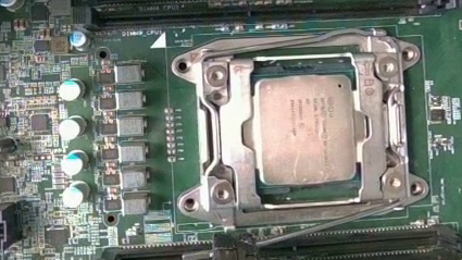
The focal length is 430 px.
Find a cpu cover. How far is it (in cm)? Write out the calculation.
Location: (375, 134)
Edges: (199, 136), (404, 121)
Size in pixels = sqrt((404 - 199)^2 + (136 - 121)^2) = 206 px
Actual size ≈ 8.2 cm
Distance from the camera = focal length * actual size / size in pixels = 430 * 8.2 / 206 = 17.1 cm
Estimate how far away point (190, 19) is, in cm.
17.2
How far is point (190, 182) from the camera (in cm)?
17.4
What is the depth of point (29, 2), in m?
0.173
